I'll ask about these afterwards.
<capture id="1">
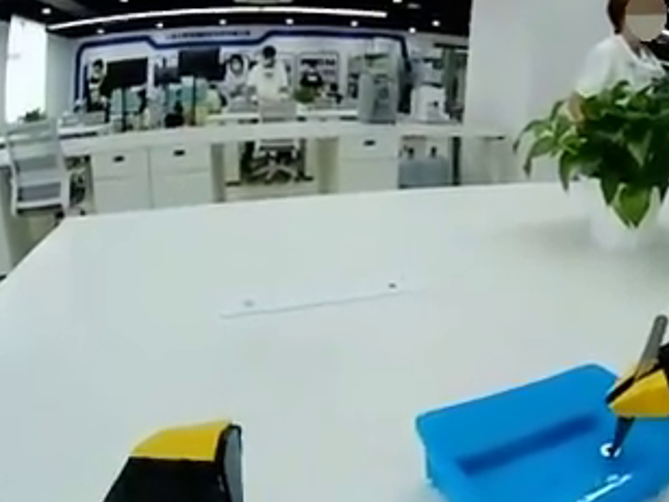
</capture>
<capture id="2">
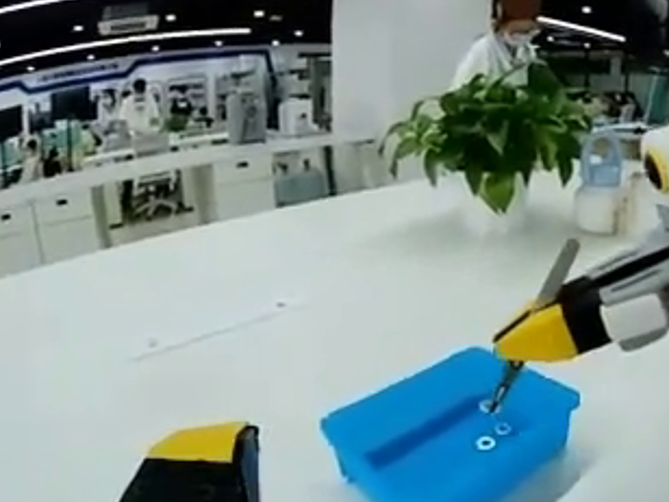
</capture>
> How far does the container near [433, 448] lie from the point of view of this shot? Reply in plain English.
348 millimeters.
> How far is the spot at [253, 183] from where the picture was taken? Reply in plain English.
2818 millimeters or so.
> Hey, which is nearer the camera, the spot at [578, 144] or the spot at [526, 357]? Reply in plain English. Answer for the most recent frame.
Pretty sure it's the spot at [526, 357].
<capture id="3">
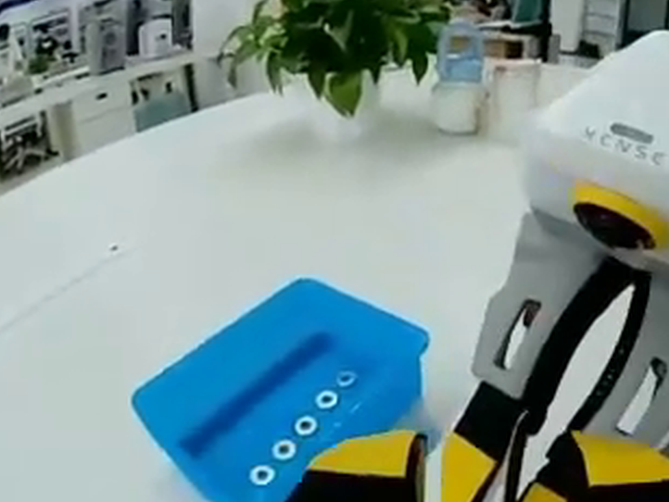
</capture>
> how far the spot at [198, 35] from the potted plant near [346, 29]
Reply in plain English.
roughly 3190 millimeters
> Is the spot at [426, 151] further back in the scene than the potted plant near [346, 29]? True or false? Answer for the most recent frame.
true
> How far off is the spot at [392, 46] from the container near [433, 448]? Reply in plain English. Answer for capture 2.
Around 2984 millimeters, point to point.
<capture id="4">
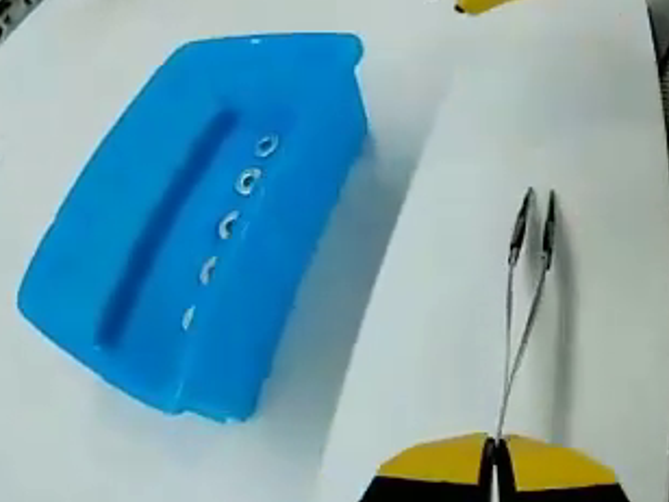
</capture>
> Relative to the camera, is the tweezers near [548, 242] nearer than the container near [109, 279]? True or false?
true
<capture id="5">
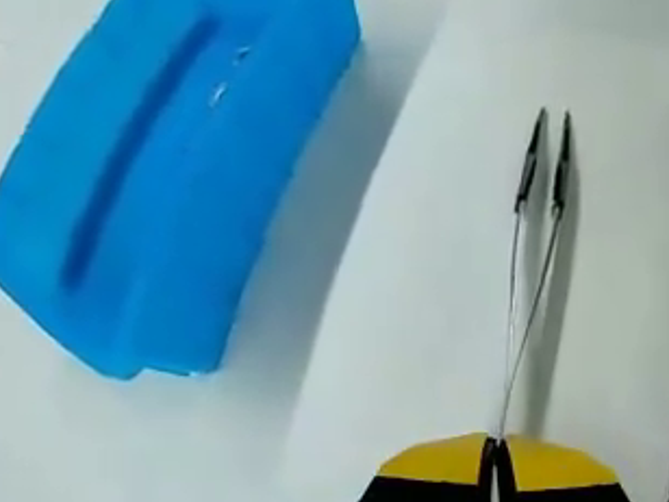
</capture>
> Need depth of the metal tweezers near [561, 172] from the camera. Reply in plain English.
Looks like 138 millimeters.
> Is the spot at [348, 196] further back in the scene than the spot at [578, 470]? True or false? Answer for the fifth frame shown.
true
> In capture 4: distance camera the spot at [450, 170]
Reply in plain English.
The camera is 200 millimeters from the spot at [450, 170].
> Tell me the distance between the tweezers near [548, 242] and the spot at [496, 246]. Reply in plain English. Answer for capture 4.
About 21 millimeters apart.
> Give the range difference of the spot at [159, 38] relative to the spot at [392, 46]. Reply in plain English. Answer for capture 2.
Roughly 2354 millimeters farther from the camera.
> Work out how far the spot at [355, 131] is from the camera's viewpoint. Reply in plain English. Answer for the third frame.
Around 821 millimeters.
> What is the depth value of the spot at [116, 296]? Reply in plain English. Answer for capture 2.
751 millimeters.
